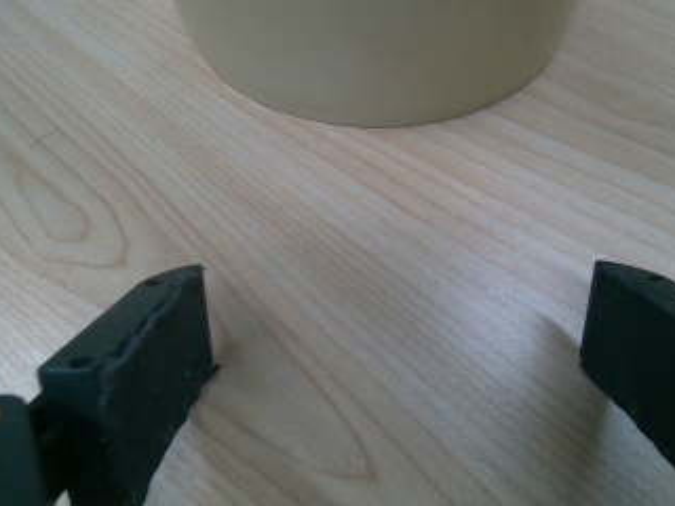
Between the point at 159,154 and the point at 306,393, the one lying at greater depth is the point at 159,154.
Looking through the camera, the point at 353,43 is about 110 mm away.
Measured from the camera, the farther of the point at 431,104 and the point at 433,336 is the point at 431,104.
The distance between the lens and the point at 492,184 is 121 mm.
